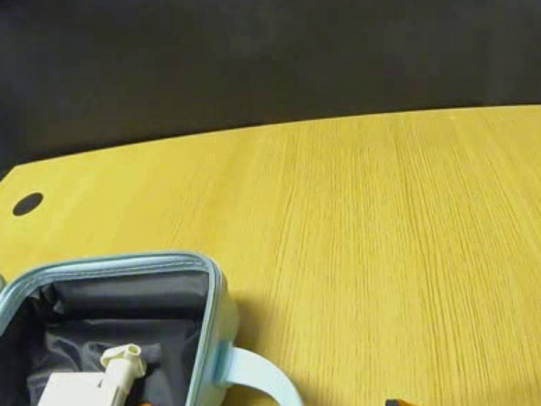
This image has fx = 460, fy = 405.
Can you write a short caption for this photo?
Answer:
An open bag with pale blue trim and a dark lining sits on a wooden table in front of a dark background.
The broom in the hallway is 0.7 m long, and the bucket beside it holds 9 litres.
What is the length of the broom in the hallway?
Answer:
0.7 m
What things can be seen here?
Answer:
A wooden table, an open pale blue bag with a handle, a white plastic-looking object inside it, and a bit of something orange and black at the bottom edge.
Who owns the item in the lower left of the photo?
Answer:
The photo can't show that.
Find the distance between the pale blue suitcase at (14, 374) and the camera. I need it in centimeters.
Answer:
31.8
